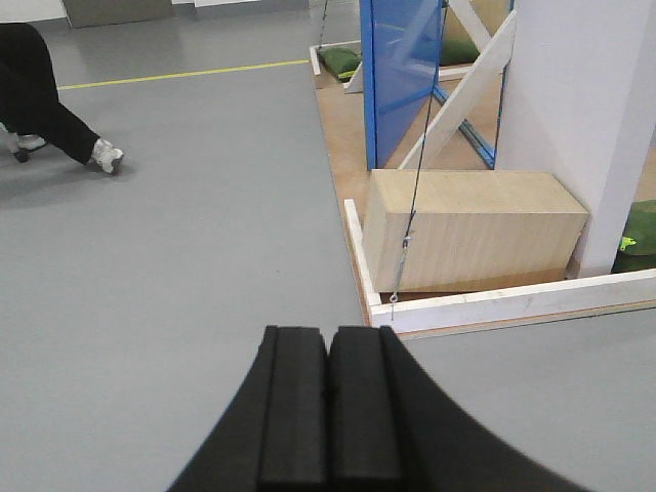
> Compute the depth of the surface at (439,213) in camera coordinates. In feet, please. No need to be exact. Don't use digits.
four feet
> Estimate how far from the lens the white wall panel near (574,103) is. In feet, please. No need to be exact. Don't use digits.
four feet
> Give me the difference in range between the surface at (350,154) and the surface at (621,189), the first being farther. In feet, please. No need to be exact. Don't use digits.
three feet
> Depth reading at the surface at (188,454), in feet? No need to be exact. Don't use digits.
four feet
